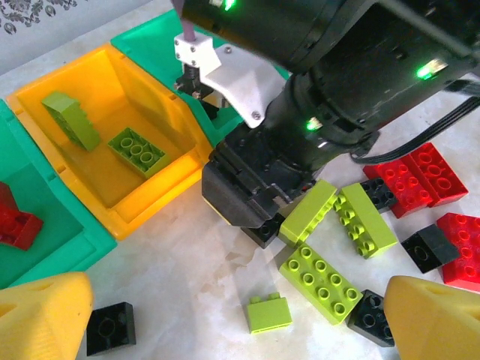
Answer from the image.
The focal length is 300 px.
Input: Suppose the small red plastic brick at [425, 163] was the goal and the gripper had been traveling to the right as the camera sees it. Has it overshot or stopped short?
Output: stopped short
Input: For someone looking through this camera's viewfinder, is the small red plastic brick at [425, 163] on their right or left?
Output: right
